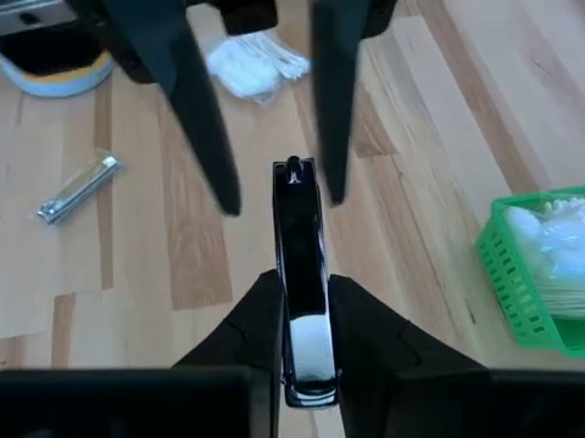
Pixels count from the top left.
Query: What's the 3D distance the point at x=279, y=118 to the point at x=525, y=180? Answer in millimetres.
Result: approx 237 mm
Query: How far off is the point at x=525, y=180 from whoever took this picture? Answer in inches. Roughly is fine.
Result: It's roughly 15 in from the lens.
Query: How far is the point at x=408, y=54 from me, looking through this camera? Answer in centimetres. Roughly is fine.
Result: I'd estimate 44 cm.
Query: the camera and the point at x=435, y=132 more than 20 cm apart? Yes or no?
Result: yes
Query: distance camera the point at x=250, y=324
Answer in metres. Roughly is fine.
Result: The camera is 0.07 m from the point at x=250, y=324.
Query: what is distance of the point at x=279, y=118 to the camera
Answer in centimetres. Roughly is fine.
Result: It's 39 cm away.
